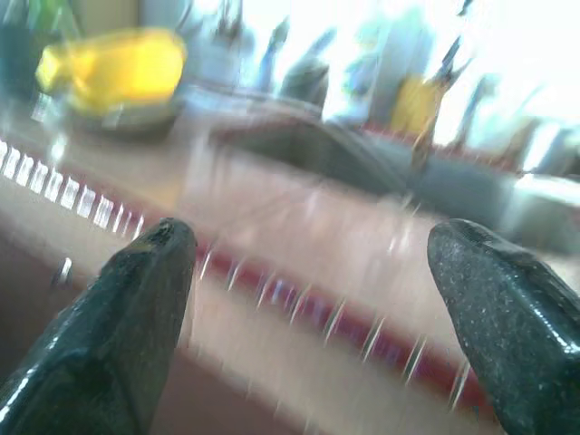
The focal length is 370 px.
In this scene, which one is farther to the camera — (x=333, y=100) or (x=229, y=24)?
(x=229, y=24)

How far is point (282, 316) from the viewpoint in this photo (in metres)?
0.176

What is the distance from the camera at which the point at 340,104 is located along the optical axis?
2.053ft

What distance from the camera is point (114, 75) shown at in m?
0.315

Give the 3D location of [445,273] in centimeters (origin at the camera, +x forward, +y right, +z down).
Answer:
(9.5, 4.0, 1.6)

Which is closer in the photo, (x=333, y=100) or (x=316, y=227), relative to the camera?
(x=316, y=227)

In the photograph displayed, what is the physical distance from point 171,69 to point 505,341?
1.184ft

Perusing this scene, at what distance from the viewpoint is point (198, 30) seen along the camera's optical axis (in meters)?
0.850

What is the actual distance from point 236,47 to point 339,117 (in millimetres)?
339

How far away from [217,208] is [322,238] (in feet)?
0.252

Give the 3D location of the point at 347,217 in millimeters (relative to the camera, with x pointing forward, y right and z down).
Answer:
(271, 41, 5)

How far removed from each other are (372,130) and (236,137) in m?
0.262

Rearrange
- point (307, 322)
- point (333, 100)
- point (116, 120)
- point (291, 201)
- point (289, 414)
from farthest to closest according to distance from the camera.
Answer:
point (333, 100)
point (116, 120)
point (291, 201)
point (289, 414)
point (307, 322)

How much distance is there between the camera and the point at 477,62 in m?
0.535

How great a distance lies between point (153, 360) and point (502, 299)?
0.224ft

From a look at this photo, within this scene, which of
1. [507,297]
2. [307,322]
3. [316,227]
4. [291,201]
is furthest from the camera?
[291,201]

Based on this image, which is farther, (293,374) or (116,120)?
(116,120)

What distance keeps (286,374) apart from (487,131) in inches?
20.69

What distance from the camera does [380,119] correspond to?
2.162 feet

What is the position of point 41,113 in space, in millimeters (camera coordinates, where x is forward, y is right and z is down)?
(396, -275, -107)

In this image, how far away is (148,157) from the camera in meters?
0.327

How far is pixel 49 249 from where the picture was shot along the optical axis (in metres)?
0.285

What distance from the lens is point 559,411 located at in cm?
5.8
